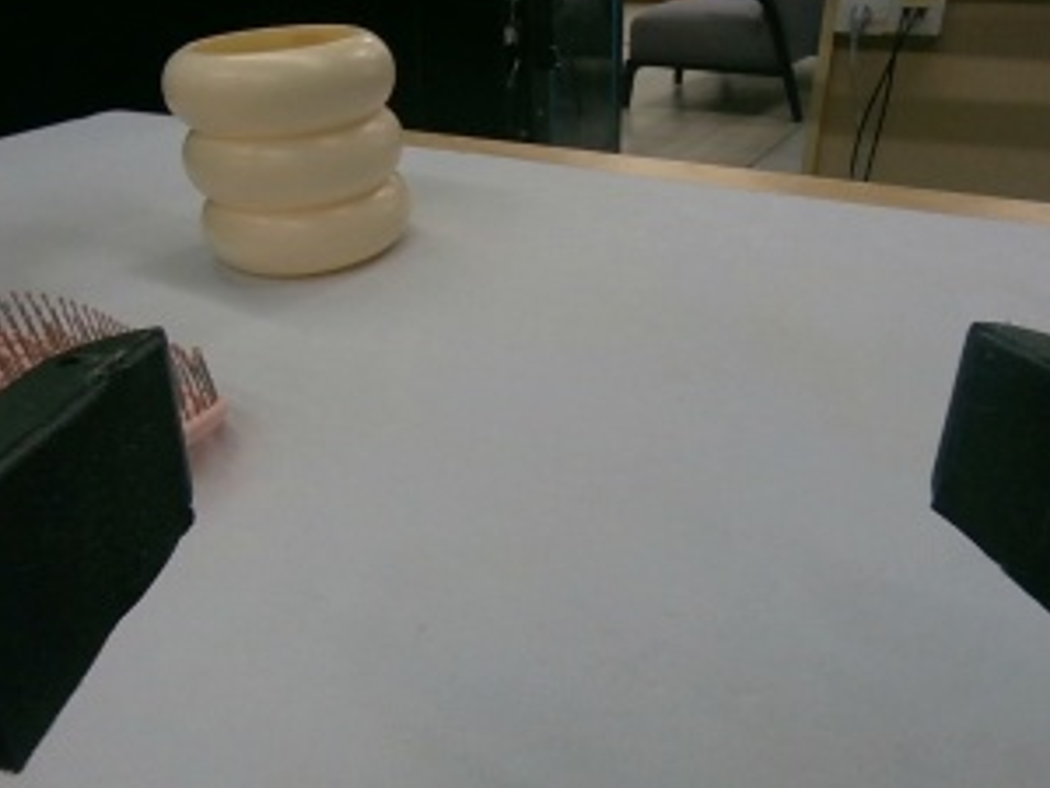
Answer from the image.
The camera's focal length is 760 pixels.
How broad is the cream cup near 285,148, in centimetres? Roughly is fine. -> Probably around 10 centimetres.
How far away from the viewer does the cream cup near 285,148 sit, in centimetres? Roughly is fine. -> Approximately 33 centimetres.
